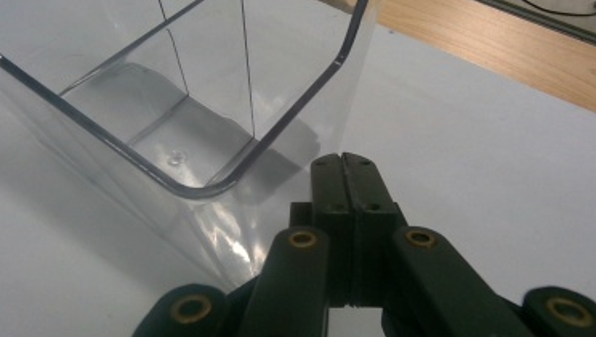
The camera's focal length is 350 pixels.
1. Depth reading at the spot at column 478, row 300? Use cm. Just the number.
5.4
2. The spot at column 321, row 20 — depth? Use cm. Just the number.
21.6
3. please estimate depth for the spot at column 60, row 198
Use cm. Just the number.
14.9
